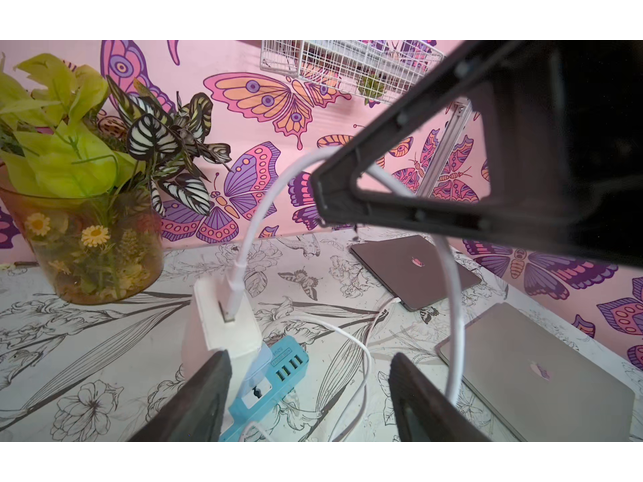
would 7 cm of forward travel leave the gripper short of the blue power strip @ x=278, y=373 yes
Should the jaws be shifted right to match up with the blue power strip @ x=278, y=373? no
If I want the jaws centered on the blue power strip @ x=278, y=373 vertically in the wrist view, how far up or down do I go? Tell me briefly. 18.5 cm down.
